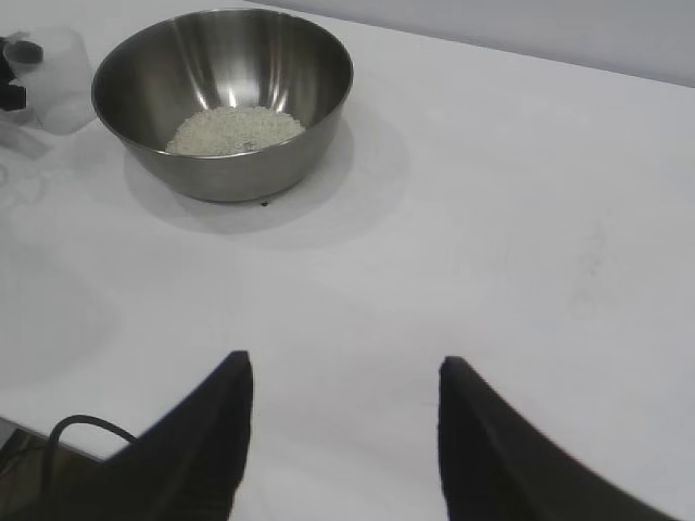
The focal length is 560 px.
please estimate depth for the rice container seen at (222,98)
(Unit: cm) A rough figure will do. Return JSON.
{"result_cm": 52}
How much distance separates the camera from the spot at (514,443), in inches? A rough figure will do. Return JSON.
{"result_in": 3}
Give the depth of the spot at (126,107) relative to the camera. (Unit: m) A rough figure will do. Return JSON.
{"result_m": 0.45}
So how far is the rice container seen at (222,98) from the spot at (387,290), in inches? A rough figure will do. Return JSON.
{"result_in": 10}
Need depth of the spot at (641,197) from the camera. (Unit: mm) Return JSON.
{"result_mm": 479}
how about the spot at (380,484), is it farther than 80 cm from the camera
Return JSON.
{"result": false}
